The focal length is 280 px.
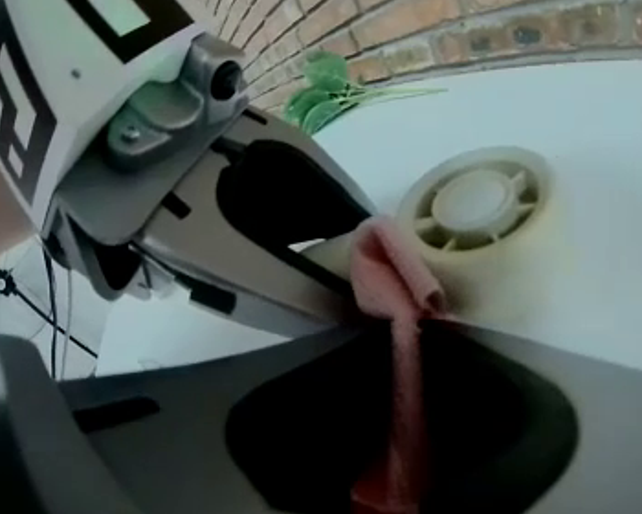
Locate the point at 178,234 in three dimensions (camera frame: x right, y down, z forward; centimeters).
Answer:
(-4.8, -0.6, 9.4)

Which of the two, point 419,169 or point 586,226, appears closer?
point 586,226

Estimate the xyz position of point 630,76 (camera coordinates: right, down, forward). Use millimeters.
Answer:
(249, -138, 100)

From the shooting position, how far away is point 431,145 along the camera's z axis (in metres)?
0.217

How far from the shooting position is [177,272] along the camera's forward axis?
104mm

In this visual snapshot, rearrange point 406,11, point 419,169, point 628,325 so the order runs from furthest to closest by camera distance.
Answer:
point 406,11 > point 419,169 > point 628,325

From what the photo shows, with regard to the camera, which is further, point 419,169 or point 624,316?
point 419,169

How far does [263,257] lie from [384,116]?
0.296 m

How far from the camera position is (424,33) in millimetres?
276

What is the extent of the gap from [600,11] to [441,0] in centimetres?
19.1

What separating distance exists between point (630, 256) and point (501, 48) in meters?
0.289

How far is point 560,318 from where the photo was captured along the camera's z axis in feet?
0.276

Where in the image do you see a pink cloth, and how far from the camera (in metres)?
[391,268], 0.115 metres

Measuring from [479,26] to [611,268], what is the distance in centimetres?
31.0

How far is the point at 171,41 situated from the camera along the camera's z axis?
81 millimetres

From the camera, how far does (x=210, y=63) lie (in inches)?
3.65

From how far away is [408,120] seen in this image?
277mm

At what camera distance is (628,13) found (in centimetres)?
7.5
